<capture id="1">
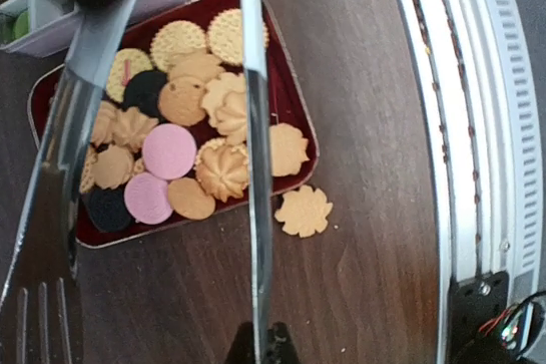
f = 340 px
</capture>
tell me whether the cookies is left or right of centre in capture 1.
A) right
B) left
B) left
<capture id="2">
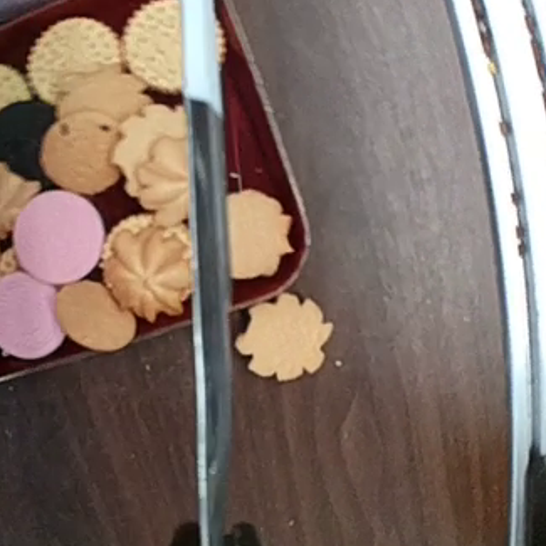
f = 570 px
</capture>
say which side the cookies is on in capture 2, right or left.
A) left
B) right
A) left
